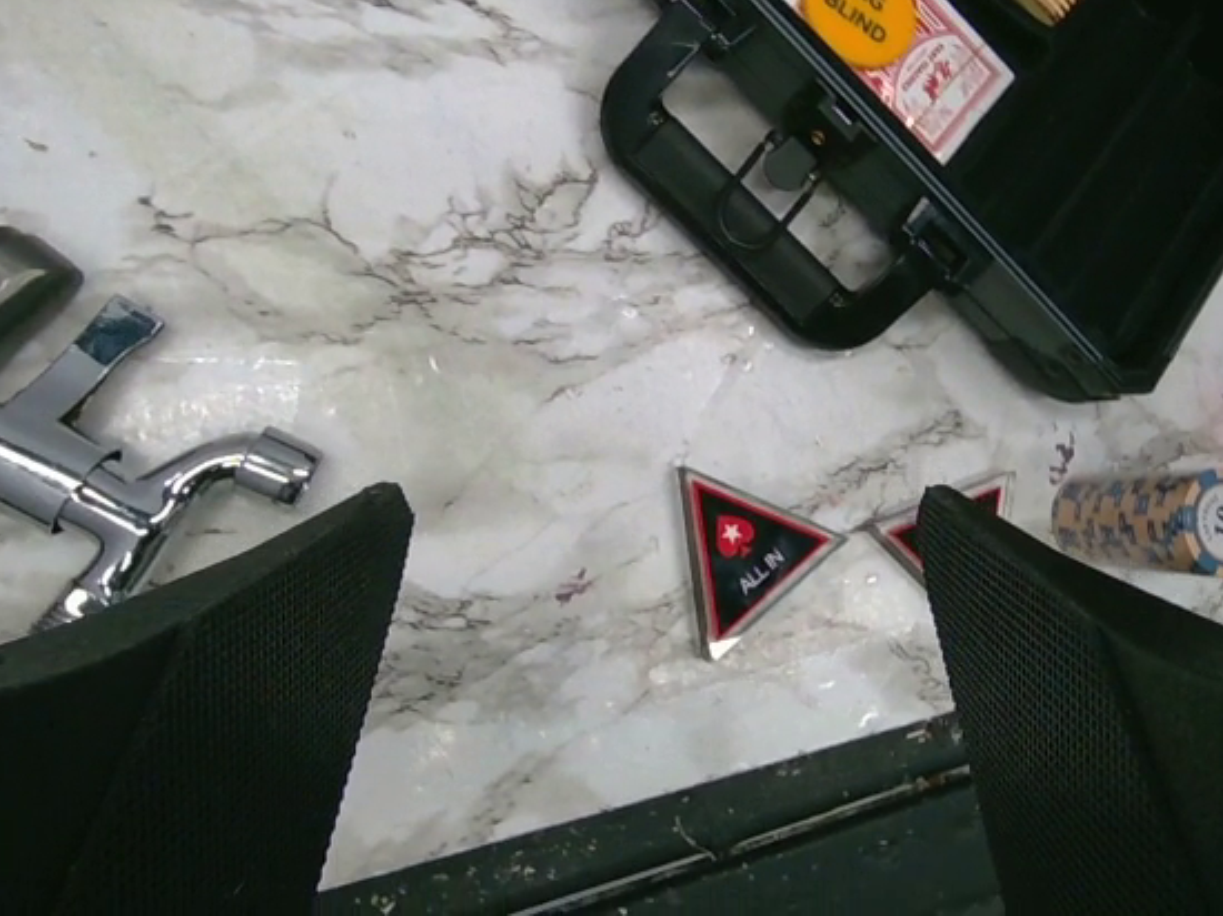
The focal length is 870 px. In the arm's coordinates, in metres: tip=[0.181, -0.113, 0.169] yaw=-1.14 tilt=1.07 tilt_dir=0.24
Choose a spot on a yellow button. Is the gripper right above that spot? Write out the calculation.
Yellow button: pixel (859, 5)
Spot straight below the gripper: (529, 520)
Error right in the image: about 0.116 m
Error up in the image: about 0.198 m
Image right, in the arm's axes = (cos(yaw), sin(yaw)) = (cos(-1.14), sin(-1.14)) = (0.418, -0.909)
Image up, in the arm's axes = (-sin(yaw), cos(yaw)) = (0.909, 0.418)
Move = error right * image right + error up * image up = 0.116 * (0.418, -0.909) + 0.198 * (0.909, 0.418) = (0.228, -0.023) m
Target = tip + move = (0.181, -0.113) + (0.228, -0.023) = (0.409, -0.136) m
Distance to move = sqrt(0.228^2 + (-0.023)^2) = 0.229 m
Lined up (within 0.02 m)? 0.229 >= 0.02, so no
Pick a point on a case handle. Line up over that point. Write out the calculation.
Case handle: pixel (657, 150)
Spot straight below the gripper: (529, 520)
Error right in the image: about 0.039 m
Error up in the image: about 0.132 m
Image right, in the arm's axes = (cos(yaw), sin(yaw)) = (cos(-1.14), sin(-1.14)) = (0.418, -0.909)
Image up, in the arm's axes = (-sin(yaw), cos(yaw)) = (0.909, 0.418)
Move = error right * image right + error up * image up = 0.039 * (0.418, -0.909) + 0.132 * (0.909, 0.418) = (0.136, 0.020) m
Target = tip + move = (0.181, -0.113) + (0.136, 0.020) = (0.317, -0.093) m
Distance to move = sqrt(0.136^2 + 0.020^2) = 0.137 m
Lined up before moving (within 0.02 m)? 0.137 >= 0.02, so no
